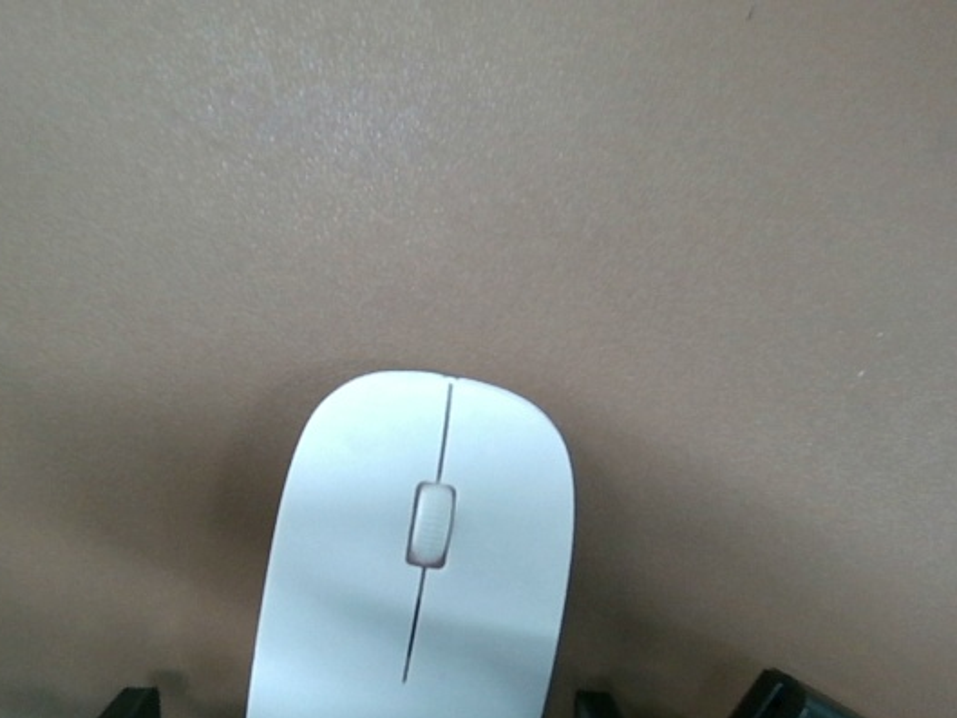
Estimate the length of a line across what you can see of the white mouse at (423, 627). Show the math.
Real size: about 5.9 cm
Edges: (262, 600), (555, 649)
Apparent size = sqrt((555 - 262)^2 + (649 - 600)^2) = 297 px
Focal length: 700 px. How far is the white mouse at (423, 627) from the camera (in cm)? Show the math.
Distance = focal length * real size / apparent size = 700 * 5.9 / 297 = 13.9 cm
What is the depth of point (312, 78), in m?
0.135
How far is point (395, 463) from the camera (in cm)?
13.6
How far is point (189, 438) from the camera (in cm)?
14.8
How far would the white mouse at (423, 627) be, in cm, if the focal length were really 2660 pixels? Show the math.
Distance = focal length * real size / apparent size = 2660 * 5.9 / 297 = 52.8 cm
